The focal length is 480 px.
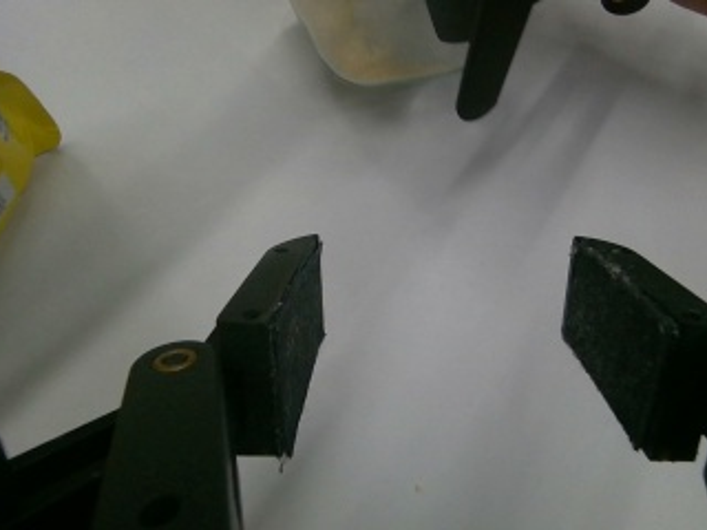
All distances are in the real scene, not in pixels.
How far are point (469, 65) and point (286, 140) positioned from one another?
0.078 metres

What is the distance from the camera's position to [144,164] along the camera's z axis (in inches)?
6.95

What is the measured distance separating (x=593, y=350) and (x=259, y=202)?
12.7 cm

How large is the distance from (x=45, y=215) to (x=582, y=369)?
7.69 inches

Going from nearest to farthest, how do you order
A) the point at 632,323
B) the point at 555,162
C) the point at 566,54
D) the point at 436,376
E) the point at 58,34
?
the point at 632,323 < the point at 436,376 < the point at 58,34 < the point at 555,162 < the point at 566,54

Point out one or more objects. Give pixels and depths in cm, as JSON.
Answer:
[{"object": "white sheet", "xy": [427, 221], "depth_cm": 19.0}]

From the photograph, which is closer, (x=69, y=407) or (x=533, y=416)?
(x=69, y=407)

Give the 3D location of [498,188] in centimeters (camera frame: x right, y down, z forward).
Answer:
(6.3, -3.3, 20.4)

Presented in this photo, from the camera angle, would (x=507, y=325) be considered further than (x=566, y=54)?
No

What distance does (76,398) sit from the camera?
0.468 ft

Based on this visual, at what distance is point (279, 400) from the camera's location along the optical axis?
0.076 meters

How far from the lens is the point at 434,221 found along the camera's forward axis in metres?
0.190

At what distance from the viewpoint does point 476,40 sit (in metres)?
0.144

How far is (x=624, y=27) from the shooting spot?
0.890 feet

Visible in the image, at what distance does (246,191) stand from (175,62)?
64mm

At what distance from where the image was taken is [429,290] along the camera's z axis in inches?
7.02

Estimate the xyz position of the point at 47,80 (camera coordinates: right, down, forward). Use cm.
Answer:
(-11.0, -6.6, 18.2)

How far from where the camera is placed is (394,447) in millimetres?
153
